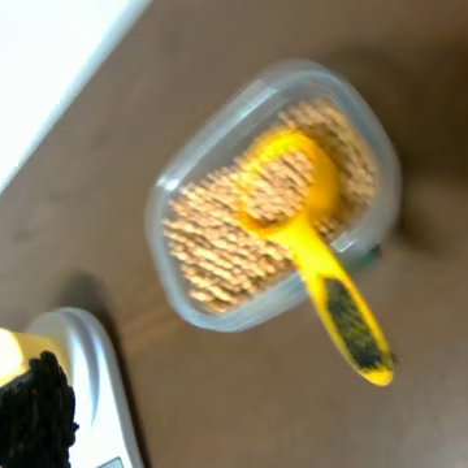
(1) What's the fingertip-to-target distance if the target is the yellow scoop? Answer in mm. Digits only.
Solution: 100
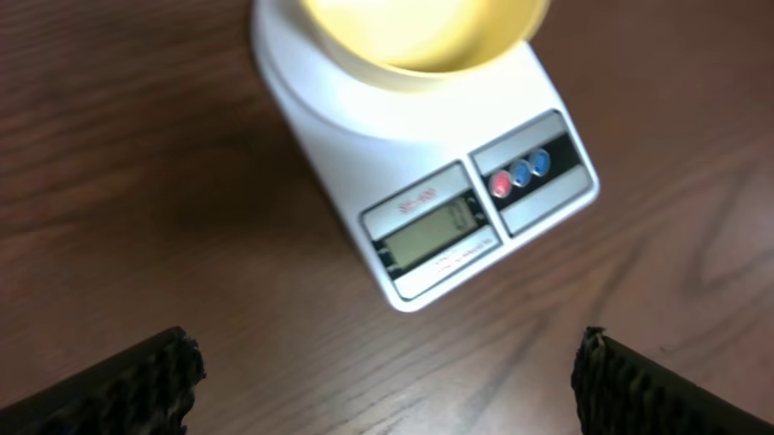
(2) What's the fingertip-to-target distance if the target is the white scale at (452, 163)? Answer in mm. Digits only.
Solution: 147
